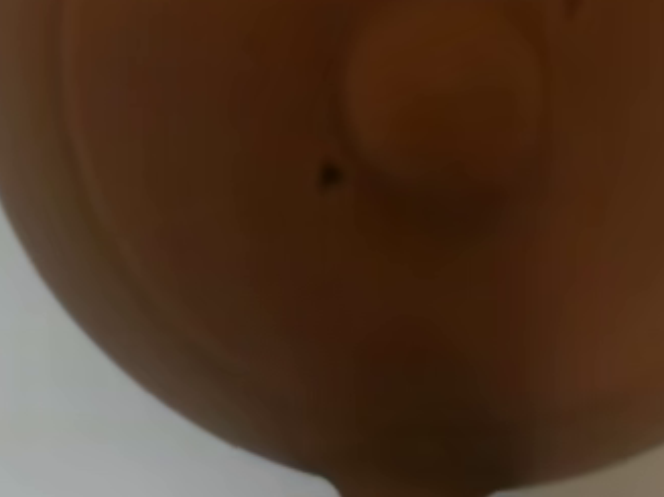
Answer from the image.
What depth does the camera see the surface at <98, 447> at in cm? Roughly is fine. Answer: 28 cm
How far is the surface at <585, 491> from me, looking through this camera in cm? Roughly is fine. Answer: 26 cm
The surface at <118, 398> — depth in cm? Roughly is fine. Answer: 28 cm
